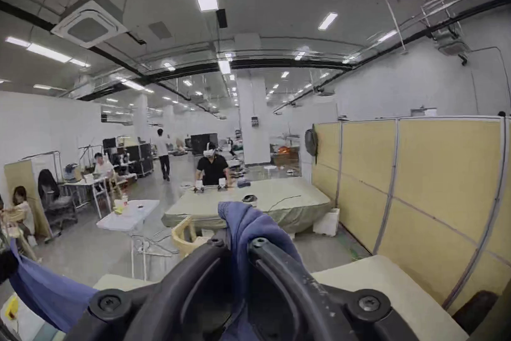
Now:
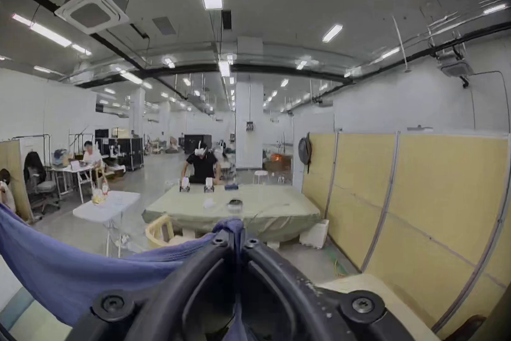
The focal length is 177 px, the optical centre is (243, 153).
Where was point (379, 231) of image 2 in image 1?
[386, 215]
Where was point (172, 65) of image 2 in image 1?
[171, 68]
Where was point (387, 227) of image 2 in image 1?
[393, 211]
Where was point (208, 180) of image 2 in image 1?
[221, 180]
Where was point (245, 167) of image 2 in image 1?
[254, 162]
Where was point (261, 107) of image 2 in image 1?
[264, 101]
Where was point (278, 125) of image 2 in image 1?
[282, 117]
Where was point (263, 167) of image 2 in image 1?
[271, 162]
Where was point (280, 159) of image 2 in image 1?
[288, 151]
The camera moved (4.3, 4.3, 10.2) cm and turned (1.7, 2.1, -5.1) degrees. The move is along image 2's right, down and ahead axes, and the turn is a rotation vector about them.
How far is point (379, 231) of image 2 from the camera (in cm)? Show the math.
In image 1: (386, 215)
Lens distortion: too large to triangulate
Estimated depth ≈ 113.9 cm
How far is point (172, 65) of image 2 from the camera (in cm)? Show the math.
In image 1: (171, 68)
Lens distortion: too large to triangulate
Estimated depth ≈ 558.2 cm
